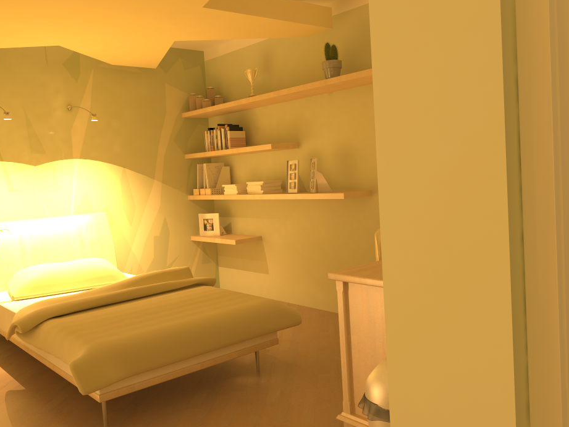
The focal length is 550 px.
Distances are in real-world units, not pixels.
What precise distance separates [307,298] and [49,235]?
2163mm

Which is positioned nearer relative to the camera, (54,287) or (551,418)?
(551,418)

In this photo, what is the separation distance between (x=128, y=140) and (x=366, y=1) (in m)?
2.43

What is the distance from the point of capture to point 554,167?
1.11 metres

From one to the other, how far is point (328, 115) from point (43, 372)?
8.73 feet

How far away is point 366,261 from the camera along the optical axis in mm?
4096

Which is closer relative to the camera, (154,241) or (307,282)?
(307,282)

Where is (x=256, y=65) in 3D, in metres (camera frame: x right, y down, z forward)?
(-0.25, -1.32, 4.86)

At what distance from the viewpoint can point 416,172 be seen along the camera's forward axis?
50.8 inches

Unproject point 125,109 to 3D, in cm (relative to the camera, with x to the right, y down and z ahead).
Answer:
(-144, -94, 494)

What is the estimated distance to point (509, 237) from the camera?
1135 mm

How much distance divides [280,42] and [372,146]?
4.34 feet

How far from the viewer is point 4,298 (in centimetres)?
387

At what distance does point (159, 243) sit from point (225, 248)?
672mm

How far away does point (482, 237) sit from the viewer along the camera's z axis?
118 centimetres

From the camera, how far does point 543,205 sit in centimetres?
113

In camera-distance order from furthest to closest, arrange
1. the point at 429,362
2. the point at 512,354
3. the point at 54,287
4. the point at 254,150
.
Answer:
the point at 254,150 → the point at 54,287 → the point at 429,362 → the point at 512,354

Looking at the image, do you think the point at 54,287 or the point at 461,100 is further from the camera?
the point at 54,287

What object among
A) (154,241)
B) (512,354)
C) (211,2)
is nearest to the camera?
(512,354)

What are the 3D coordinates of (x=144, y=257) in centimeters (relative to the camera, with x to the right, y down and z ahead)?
(-129, 41, 509)

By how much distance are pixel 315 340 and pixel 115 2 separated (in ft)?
7.99

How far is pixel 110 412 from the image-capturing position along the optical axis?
2.76 m

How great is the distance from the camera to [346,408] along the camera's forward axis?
7.52 ft
